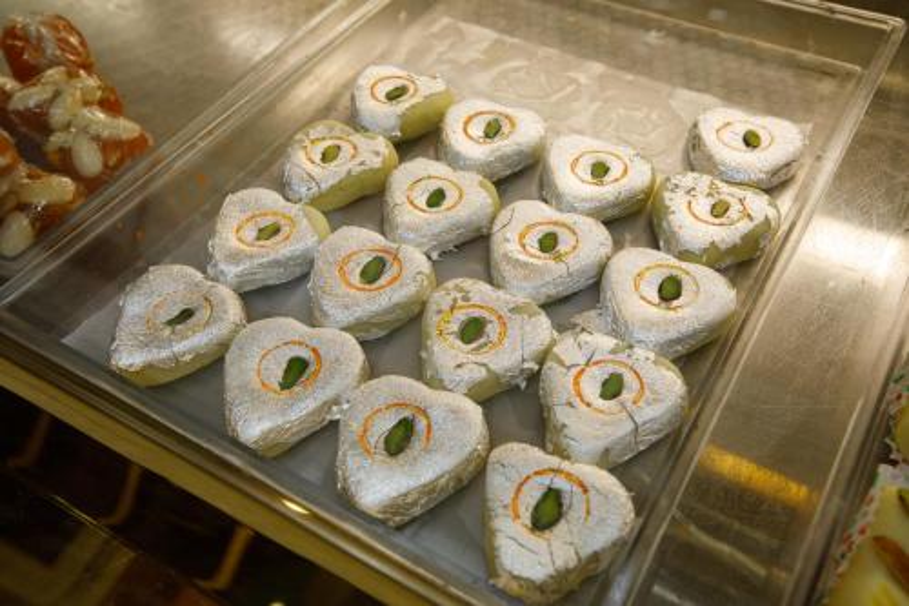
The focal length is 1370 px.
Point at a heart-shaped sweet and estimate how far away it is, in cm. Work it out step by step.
Location: (660, 303)
Edge pixels: (579, 315), (735, 308)
Span in pixels = √((735 - 579)² + (315 - 308)²) = 156 px
Real span ≈ 5.2 cm
Depth = focal length · real span / span in pixels = 1370 · 5.2 / 156 = 45.7 cm
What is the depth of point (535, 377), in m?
0.453
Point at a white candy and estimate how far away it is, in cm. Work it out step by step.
Location: (557, 543)
Edge pixels: (524, 444), (573, 588)
Span in pixels = √((573 - 524)² + (588 - 444)²) = 152 px
Real span ≈ 4.4 cm
Depth = focal length · real span / span in pixels = 1370 · 4.4 / 152 = 39.7 cm
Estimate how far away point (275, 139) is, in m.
0.541
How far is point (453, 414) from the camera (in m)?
0.424
